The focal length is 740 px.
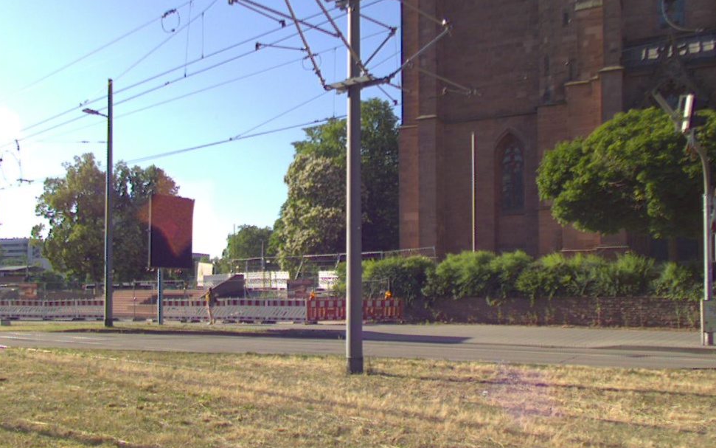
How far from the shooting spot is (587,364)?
16106 millimetres

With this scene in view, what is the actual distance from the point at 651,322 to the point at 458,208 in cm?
1951

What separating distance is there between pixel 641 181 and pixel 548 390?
17.9m

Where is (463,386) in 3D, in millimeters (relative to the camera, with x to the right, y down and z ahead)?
(1695, 2588, 12277)

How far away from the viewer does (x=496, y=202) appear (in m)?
46.0

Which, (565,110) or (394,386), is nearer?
(394,386)

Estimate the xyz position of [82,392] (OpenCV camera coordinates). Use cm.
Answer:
(-429, 254, 1089)

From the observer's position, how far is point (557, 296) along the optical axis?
97.4 feet

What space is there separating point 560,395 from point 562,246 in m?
32.5

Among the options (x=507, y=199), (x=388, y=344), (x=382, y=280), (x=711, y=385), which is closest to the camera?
(x=711, y=385)

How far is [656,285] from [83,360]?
67.5 feet

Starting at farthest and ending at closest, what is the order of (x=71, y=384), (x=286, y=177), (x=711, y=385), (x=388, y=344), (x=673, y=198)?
(x=286, y=177)
(x=673, y=198)
(x=388, y=344)
(x=711, y=385)
(x=71, y=384)

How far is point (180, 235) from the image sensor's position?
3164 cm

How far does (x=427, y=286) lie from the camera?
108 feet

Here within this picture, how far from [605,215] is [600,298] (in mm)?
3032

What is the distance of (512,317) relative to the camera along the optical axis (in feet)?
100

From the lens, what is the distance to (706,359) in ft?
58.6

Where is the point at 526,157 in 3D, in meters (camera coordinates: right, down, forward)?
(9.64, -3.73, 45.14)

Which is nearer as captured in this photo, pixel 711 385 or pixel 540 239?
pixel 711 385

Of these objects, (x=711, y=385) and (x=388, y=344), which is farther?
(x=388, y=344)

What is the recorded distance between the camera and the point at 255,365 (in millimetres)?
16005

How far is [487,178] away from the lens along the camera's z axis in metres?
45.9

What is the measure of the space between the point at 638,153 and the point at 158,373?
18576mm
